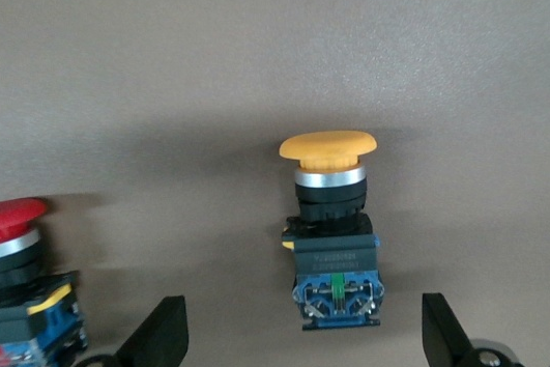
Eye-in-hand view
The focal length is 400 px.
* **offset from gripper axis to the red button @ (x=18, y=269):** left 118 mm, up 13 mm
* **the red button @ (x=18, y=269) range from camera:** 164 mm
